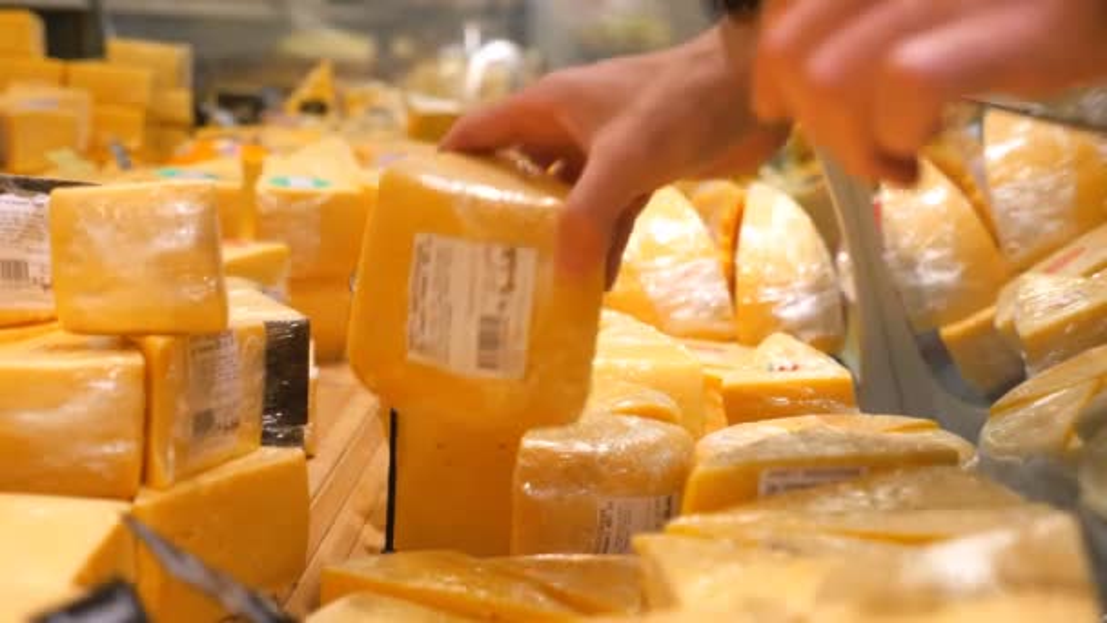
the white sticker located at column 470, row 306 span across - 5.0 centimetres
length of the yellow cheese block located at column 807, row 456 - 10.7 centimetres
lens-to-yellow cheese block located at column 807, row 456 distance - 67.1 centimetres
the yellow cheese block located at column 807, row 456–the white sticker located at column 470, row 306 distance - 14.1 centimetres
